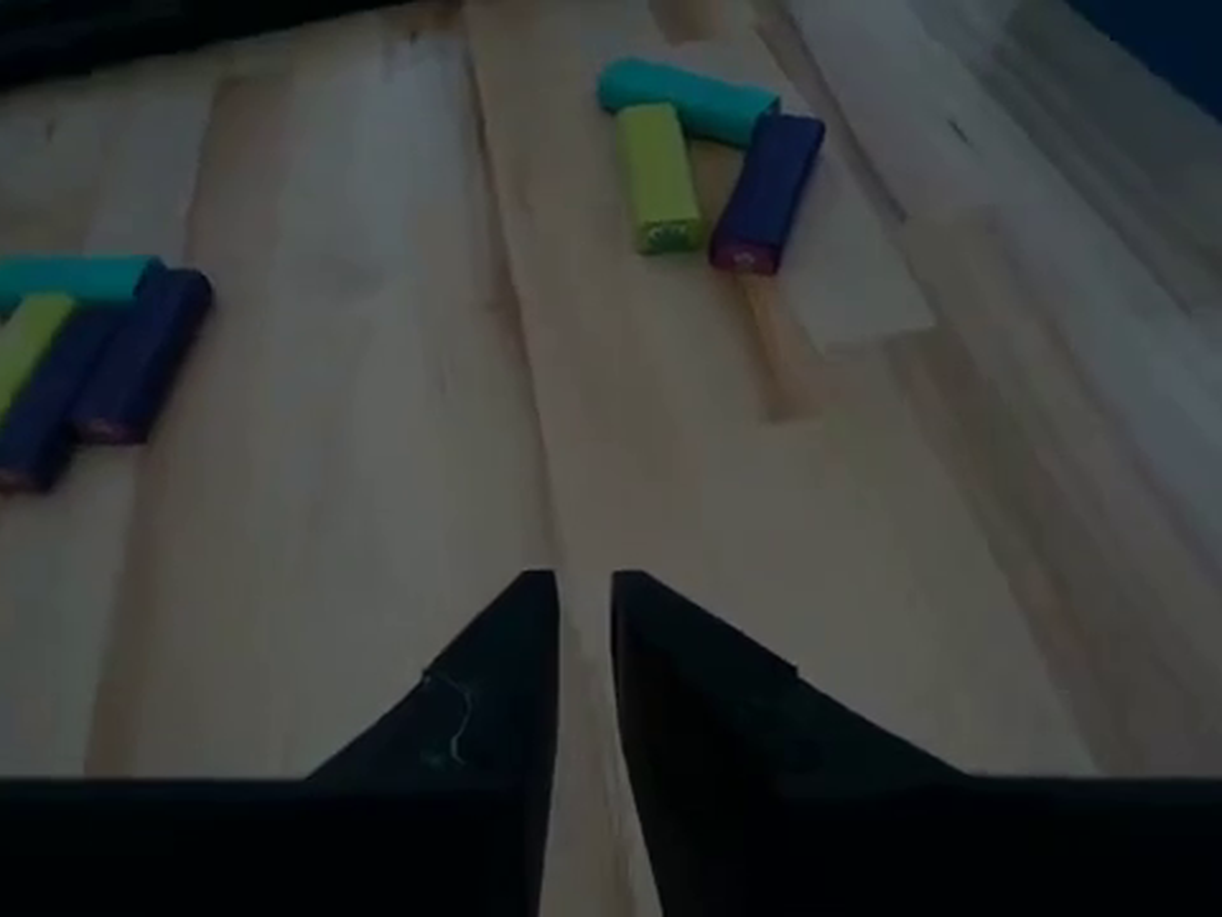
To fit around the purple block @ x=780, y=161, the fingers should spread 2.4 cm.
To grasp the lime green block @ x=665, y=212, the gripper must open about 2.4 cm.
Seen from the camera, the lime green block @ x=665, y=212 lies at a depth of 29.6 cm.
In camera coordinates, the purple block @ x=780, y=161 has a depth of 30.4 cm.
